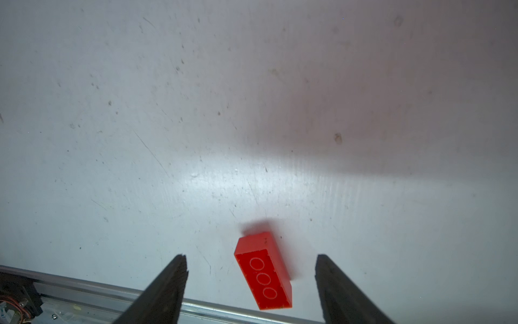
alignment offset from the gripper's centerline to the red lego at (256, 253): 1 cm to the right, 5 cm down
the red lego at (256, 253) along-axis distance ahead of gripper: 4 cm
